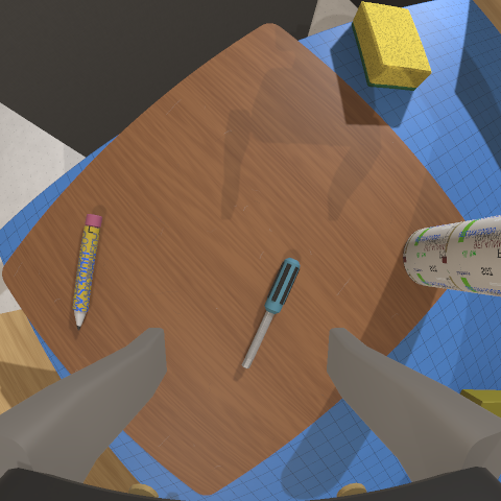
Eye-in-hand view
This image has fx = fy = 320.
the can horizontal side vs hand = right
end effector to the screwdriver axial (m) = 0.11
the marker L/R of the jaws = left
